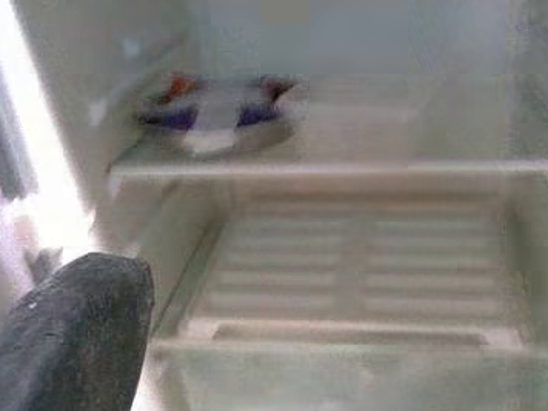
**Question:** What's the camera depth reading for the dark round dish at pixel x=213, y=117, in centimeters? Tell me briefly.
**Answer:** Depth: 49.3 centimeters.

**Question:** How far from the camera would you say the surface at x=51, y=320 is, in centimeters? Tell me briefly.
**Answer:** Depth: 7.2 centimeters.

**Question:** If I drew a straight line from the surface at x=547, y=384 to the dark round dish at pixel x=213, y=117, how long would it be, in centimeters? Answer in a sentence.
**Answer:** I get 37.0 centimeters.

**Question:** Quick one: depth of the surface at x=111, y=94, in centimeters? Tell me briefly.
**Answer:** Estimated at 52.2 centimeters.

**Question:** Looking at this photo, what's the depth of the surface at x=68, y=100, in centimeters? Tell me briefly.
**Answer:** 46.6 centimeters.

**Question:** Work out how far the surface at x=493, y=340 is from the camera's viewpoint. I need it in centimeters. Tell me briefly.
**Answer:** Around 50.7 centimeters.

**Question:** What depth does the camera see the surface at x=39, y=100 at, in centimeters? Answer in a sentence.
**Answer:** It's roughly 43.3 centimeters from the lens.

**Question:** Between the surface at x=68, y=100 and the surface at x=111, y=94, what's the distance, in centimeters? Tell me briefly.
**Answer:** Estimated: 6.0 centimeters.

